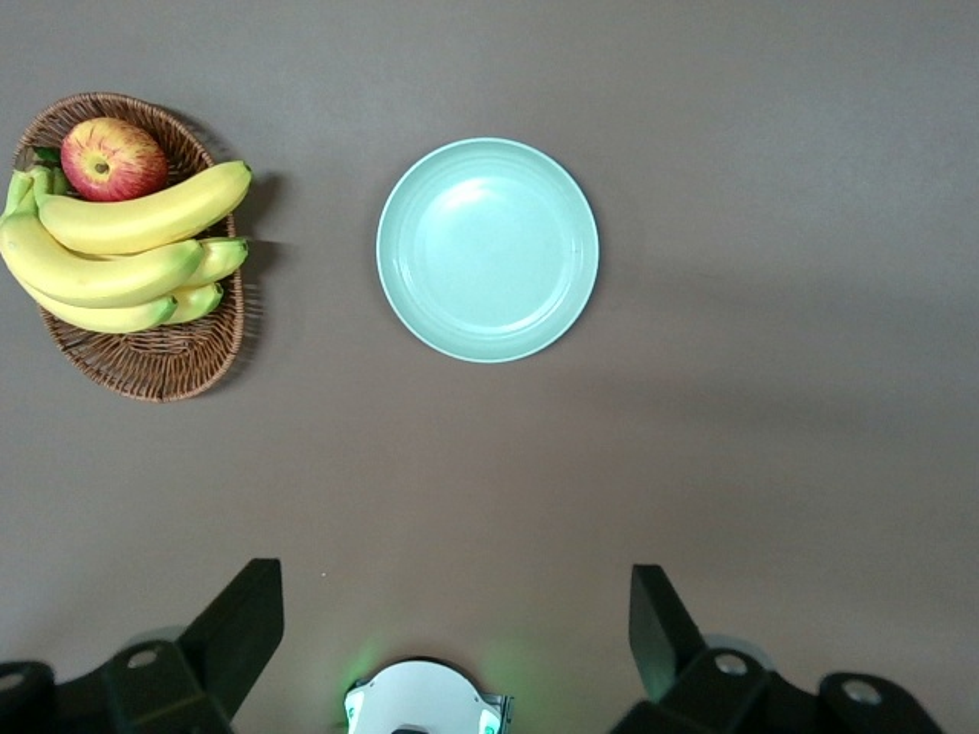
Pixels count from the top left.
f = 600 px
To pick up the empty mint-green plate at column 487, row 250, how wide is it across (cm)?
20.0 centimetres
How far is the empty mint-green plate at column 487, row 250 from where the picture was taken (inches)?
21.5 inches
